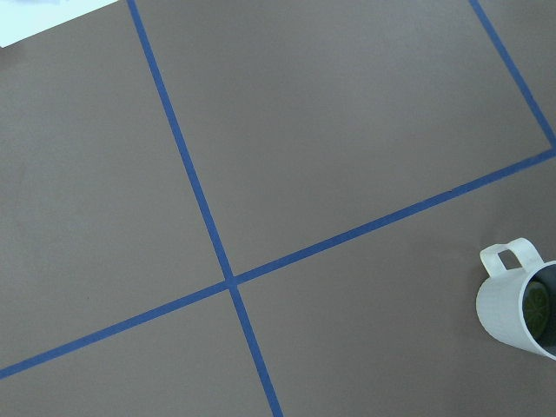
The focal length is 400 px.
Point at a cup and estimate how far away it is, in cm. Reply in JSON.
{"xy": [514, 295], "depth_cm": 35.5}
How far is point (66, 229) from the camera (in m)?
0.478
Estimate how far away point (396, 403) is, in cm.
42.1
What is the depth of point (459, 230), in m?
0.450
